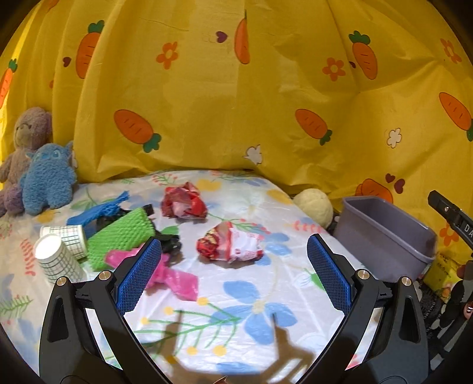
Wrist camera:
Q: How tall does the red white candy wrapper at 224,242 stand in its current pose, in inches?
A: 1.5
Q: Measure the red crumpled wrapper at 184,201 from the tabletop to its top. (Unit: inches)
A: 2.2
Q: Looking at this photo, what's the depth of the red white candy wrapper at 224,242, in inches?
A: 9.5
